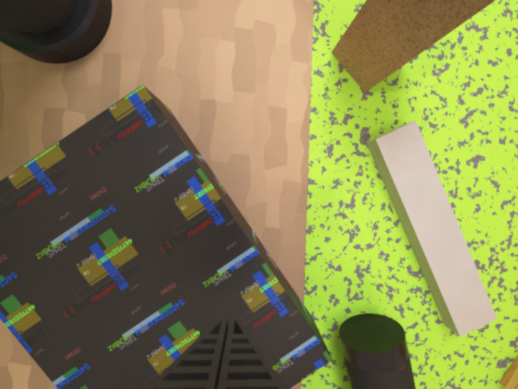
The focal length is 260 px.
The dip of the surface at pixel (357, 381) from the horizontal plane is 63 degrees.
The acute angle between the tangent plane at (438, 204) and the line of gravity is 90 degrees.
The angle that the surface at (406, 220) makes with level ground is 89 degrees.
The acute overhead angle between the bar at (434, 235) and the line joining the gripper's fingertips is 65 degrees.
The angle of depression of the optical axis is 85 degrees.
